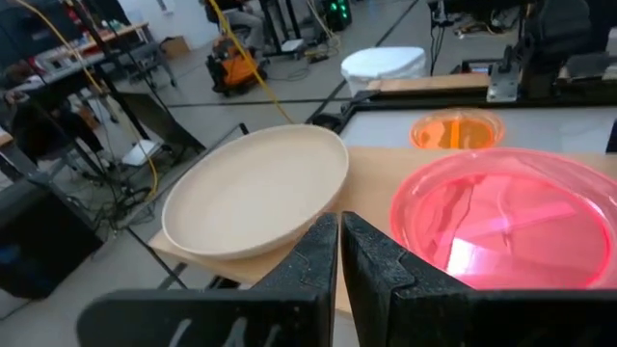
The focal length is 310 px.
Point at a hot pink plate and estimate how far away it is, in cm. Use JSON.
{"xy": [504, 212], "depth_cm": 24.2}
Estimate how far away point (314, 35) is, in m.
4.637
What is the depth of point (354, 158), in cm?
35.8
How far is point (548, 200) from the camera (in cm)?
23.8
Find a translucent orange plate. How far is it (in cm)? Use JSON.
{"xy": [455, 128], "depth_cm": 57.7}
